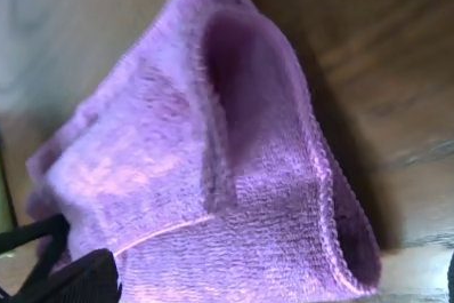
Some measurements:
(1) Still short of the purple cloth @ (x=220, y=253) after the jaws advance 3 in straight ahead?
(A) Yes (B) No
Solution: (B) No
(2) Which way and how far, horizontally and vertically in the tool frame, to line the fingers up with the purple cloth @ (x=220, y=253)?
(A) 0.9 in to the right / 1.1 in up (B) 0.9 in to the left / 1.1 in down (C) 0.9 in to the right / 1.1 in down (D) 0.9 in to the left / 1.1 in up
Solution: (B) 0.9 in to the left / 1.1 in down
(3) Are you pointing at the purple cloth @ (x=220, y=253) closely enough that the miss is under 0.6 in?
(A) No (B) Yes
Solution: (A) No
